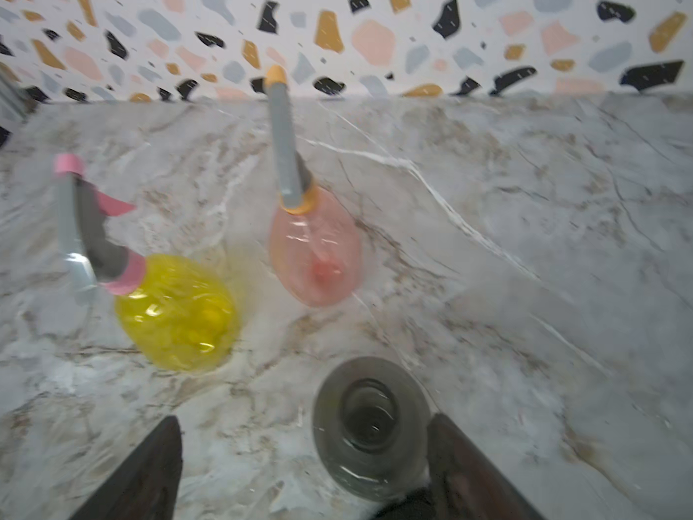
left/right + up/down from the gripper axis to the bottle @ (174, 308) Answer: Left 10.5 centimetres, down 7.3 centimetres
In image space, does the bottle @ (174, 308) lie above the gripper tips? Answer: Yes
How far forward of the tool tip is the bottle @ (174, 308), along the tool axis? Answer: 15.1 centimetres
